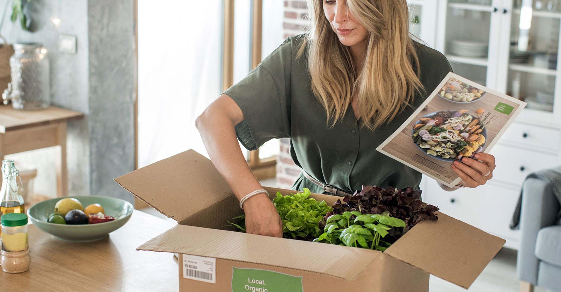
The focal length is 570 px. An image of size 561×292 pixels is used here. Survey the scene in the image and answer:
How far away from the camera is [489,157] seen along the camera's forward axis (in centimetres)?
138

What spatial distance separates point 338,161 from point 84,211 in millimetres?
732

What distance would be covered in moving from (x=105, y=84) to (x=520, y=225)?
101 inches

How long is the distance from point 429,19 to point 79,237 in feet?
9.33

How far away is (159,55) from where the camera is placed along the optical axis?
4.13 meters

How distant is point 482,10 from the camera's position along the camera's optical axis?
3521 millimetres

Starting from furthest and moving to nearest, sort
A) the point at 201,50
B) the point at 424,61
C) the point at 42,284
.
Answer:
the point at 201,50 > the point at 424,61 > the point at 42,284

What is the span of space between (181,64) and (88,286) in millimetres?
3205

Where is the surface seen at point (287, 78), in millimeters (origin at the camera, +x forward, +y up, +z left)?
(1605, 189, -20)

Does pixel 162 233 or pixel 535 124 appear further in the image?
pixel 535 124

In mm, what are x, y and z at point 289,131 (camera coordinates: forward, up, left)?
(1669, 41, -27)

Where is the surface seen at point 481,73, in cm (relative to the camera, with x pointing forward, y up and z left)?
(359, 45, -126)

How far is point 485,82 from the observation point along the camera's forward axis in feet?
11.7

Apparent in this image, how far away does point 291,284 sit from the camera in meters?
0.99

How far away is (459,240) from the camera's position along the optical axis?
1.08 metres

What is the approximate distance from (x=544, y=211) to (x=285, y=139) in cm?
169

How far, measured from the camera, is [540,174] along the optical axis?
113 inches

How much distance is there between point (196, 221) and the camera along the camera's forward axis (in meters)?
1.25

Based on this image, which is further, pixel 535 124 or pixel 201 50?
pixel 201 50

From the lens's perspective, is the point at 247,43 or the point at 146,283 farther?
the point at 247,43

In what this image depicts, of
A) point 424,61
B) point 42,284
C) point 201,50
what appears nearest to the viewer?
point 42,284

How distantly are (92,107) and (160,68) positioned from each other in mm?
762

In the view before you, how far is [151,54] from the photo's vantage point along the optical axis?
4074mm
